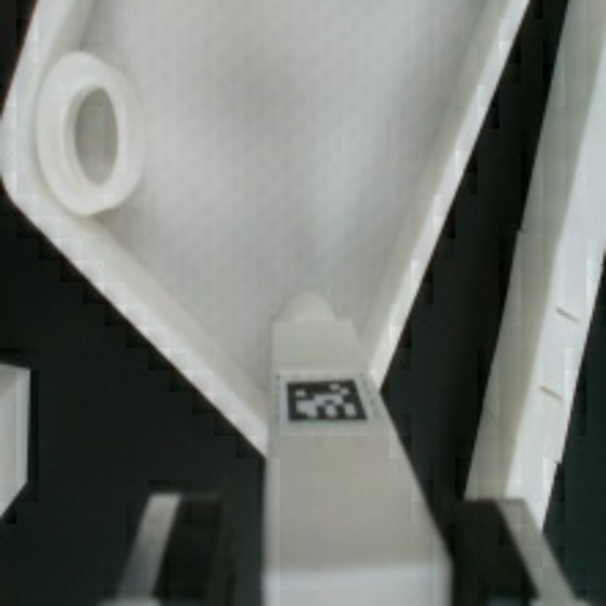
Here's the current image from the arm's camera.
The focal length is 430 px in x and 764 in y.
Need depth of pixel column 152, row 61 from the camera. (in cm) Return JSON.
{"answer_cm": 18.5}
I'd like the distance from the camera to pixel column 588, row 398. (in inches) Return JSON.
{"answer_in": 8.6}
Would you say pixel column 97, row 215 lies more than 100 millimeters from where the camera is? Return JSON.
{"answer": true}
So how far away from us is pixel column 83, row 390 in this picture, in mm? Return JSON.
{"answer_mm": 198}
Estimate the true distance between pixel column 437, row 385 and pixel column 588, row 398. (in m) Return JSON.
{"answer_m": 0.079}
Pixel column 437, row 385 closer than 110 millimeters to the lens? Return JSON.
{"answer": false}
